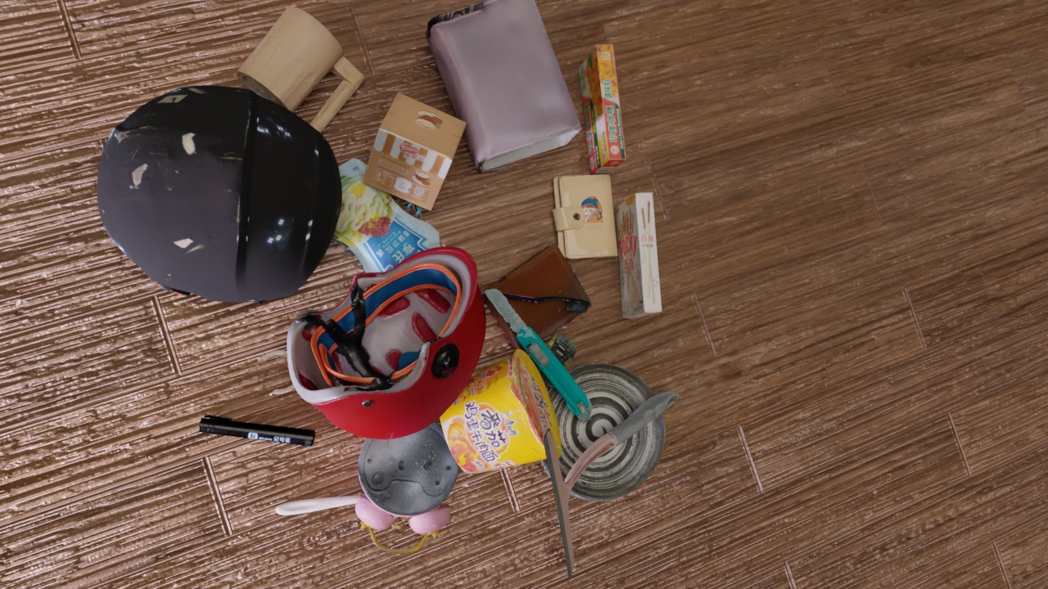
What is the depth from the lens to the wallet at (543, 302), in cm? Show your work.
Edge pixels: (498, 325), (575, 274)
True size across the line of sight ≈ 12.1 cm
Size in pixels = √((575 - 498)² + (325 - 274)²) = 92 px
Focal length ≈ 750 px
Distance from the camera = focal length × true size / size in pixels = 750 × 12.1 / 92 = 98.6 cm
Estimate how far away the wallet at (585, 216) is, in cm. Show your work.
Edge pixels: (585, 174), (585, 258)
True size across the line of sight ≈ 11.4 cm
Size in pixels = 258 - 174 = 84 px
Distance from the camera = focal length × true size / size in pixels = 750 × 11.4 / 84 = 101.8 cm
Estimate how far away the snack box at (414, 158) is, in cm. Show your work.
Edge pixels: (432, 107), (393, 196)
True size across the line of sight ≈ 12.0 cm
Size in pixels = √((432 - 393)² + (196 - 107)²) = 97 px
Distance from the camera = focal length × true size / size in pixels = 750 × 12.0 / 97 = 92.8 cm
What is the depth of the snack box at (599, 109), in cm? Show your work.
Edge pixels: (596, 45), (610, 171)
True size across the line of sight ≈ 17.1 cm
Size in pixels = √((610 - 596)² + (171 - 45)²) = 127 px
Distance from the camera = focal length × true size / size in pixels = 750 × 17.1 / 127 = 101.0 cm
